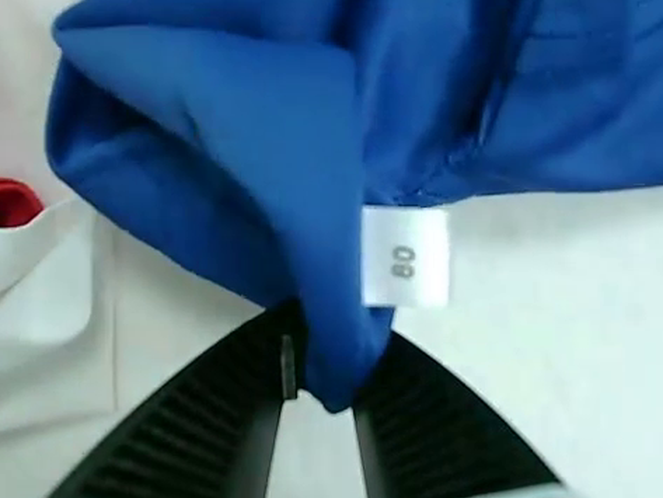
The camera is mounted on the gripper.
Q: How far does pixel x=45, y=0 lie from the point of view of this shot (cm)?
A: Around 16.6cm
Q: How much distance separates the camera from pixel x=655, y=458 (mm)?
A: Around 158mm
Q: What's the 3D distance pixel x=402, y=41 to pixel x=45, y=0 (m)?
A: Around 0.097m
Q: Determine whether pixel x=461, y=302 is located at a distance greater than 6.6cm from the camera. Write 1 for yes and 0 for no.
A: 1
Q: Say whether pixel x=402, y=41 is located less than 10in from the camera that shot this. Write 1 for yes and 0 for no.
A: 1
